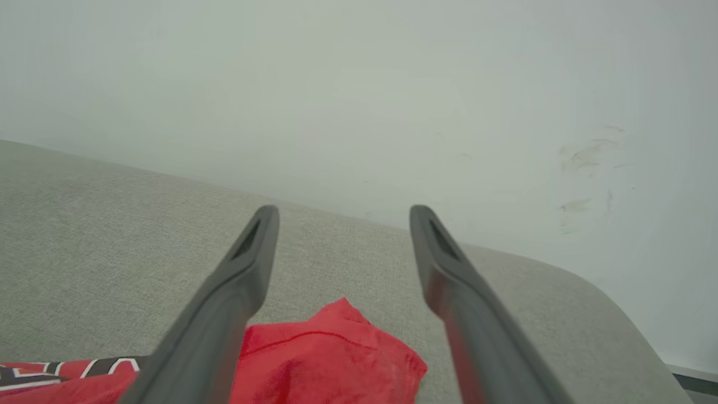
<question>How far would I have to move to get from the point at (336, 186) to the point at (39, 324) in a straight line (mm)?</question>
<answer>Around 492 mm</answer>
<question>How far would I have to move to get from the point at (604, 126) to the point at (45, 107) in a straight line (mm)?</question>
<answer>Around 1116 mm</answer>
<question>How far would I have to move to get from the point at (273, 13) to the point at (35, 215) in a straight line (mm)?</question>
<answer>Around 446 mm</answer>
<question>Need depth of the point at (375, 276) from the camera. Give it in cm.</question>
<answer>Around 35.8 cm</answer>
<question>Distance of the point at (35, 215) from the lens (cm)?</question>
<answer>Around 33.7 cm</answer>
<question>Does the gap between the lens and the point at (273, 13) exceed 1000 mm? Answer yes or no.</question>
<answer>No</answer>
